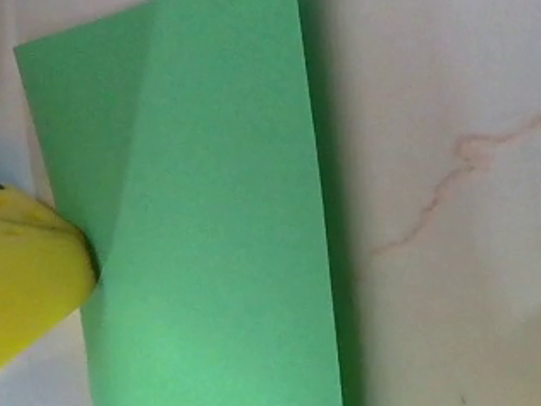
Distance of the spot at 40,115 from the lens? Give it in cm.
The spot at 40,115 has a depth from the camera of 15.6 cm.
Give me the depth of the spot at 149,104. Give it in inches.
The camera is separated from the spot at 149,104 by 4.6 in.
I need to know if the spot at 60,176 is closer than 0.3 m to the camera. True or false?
true
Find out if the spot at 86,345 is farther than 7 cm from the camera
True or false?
true
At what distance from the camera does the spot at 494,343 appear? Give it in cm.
In camera coordinates, the spot at 494,343 has a depth of 7.5 cm.
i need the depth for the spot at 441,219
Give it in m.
From where the picture was taken, the spot at 441,219 is about 0.077 m away.
